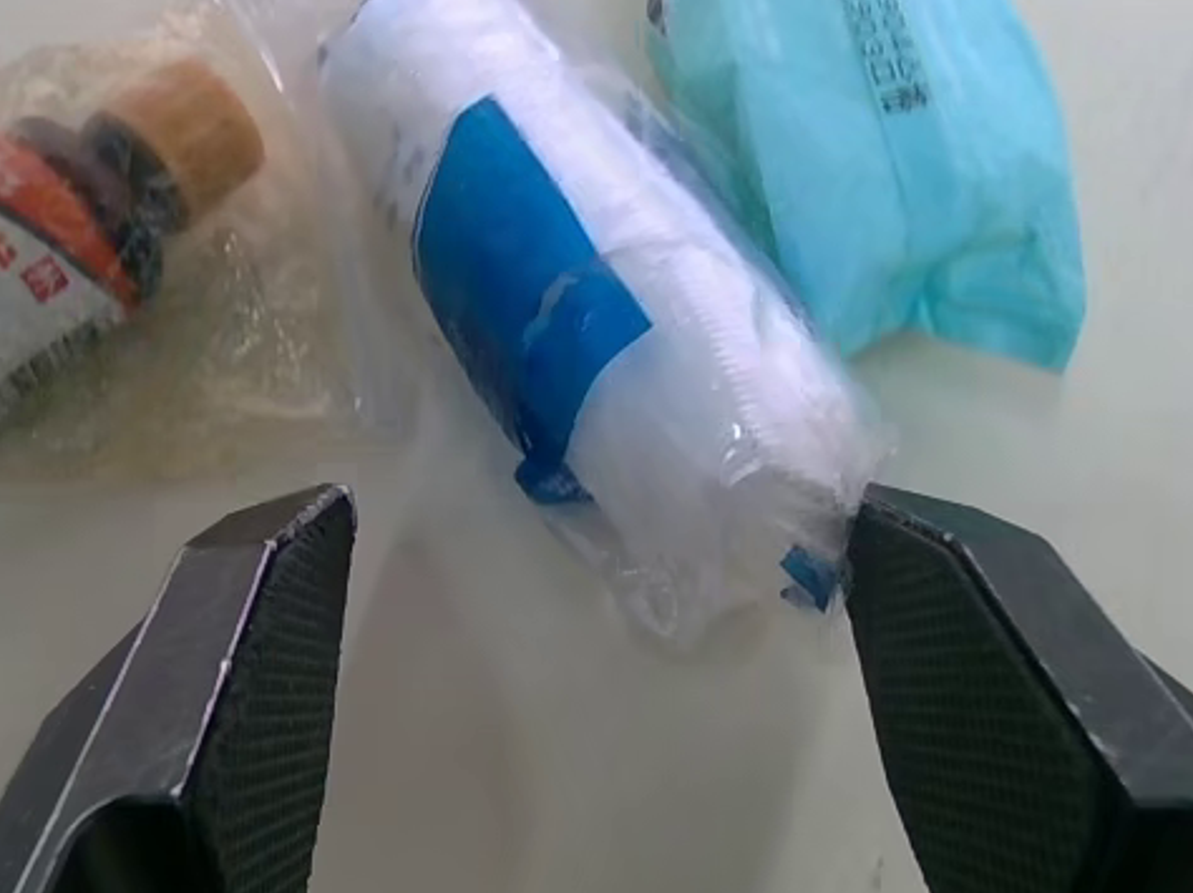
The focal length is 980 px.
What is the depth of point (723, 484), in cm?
9.6
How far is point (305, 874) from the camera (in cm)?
7.8
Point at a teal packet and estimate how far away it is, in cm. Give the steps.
Position in the image: (859, 86)
Edge pixels: (683, 115), (1063, 115)
Apparent span = 1063 - 683 = 380 px
Physical span: about 5.1 cm
Depth = focal length * physical span / apparent span = 980 * 5.1 / 380 = 13.2 cm
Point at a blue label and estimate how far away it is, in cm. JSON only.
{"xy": [517, 262], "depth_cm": 11.1}
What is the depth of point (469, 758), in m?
0.104
